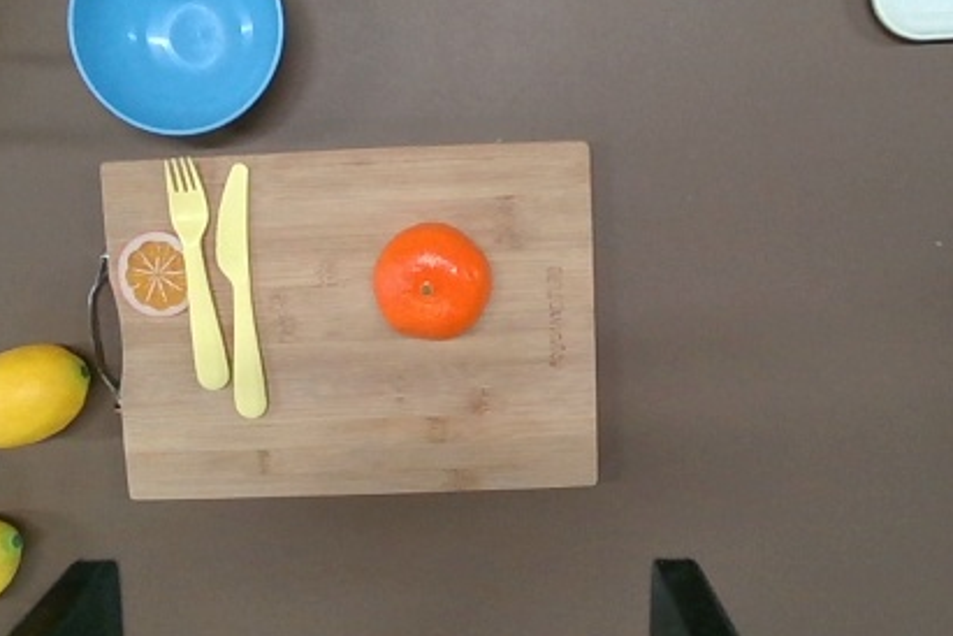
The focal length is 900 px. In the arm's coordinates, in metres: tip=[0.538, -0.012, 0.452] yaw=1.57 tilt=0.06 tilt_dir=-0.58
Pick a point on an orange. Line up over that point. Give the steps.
Orange: pixel (430, 282)
Going straight down, the gripper lands at: (451, 250)
Gap right in the image ≈ -0.013 m
Gap up in the image ≈ -0.018 m
Image right, in the arm's axes = (cos(yaw), sin(yaw)) = (cos(1.57), sin(1.57)) = (0.001, 1.000)
Image up, in the arm's axes = (-sin(yaw), cos(yaw)) = (-1.000, 0.001)
Move = gap right × image right + gap up × image up = -0.013 × (0.001, 1.000) + (-0.018) × (-1.000, 0.001) = (0.018, -0.013) m
Goal = tip + move = (0.538, -0.012) + (0.018, -0.013) = (0.556, -0.025) m
Length of the move = √(0.018² + (-0.013)²) = 0.022 m
Lined up before the move (within 0.02 m)? 0.022 ≥ 0.02, so no
